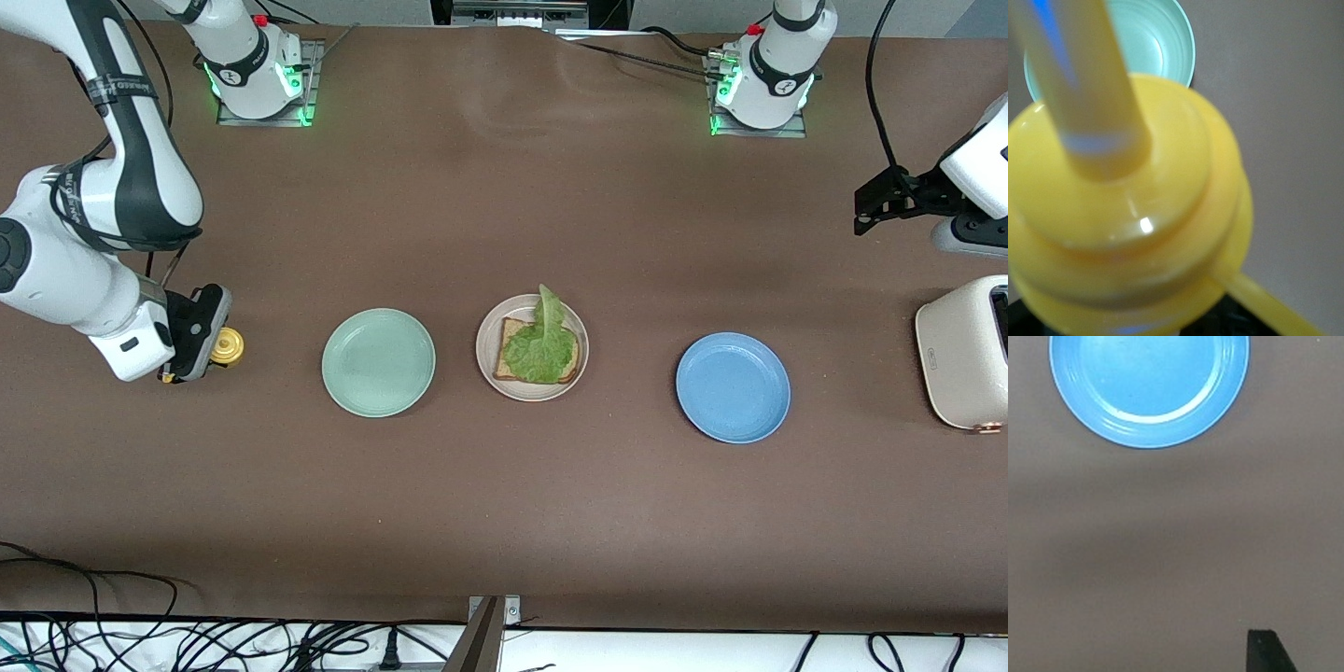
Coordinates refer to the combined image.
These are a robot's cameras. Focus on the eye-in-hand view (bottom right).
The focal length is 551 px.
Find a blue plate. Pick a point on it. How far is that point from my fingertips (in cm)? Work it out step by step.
Where the fingertips would meet: pixel (1087, 640), depth ~ 16.4 cm
Blue plate: pixel (1149, 347), depth ~ 56.4 cm
Forward = object depth - fingertip depth = 56.4 - 16.4 = 40.0 cm
Right of the fingertips ~ 3.8 cm
Down from the fingertips ~ -14.9 cm
Total distance = sqrt(forward**2 + right**2 + down**2) = sqrt(40.0**2 + 3.8**2 + (-14.9)**2) = 42.9 cm
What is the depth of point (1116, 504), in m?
0.59
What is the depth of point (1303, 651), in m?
0.62
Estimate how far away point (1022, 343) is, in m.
0.57
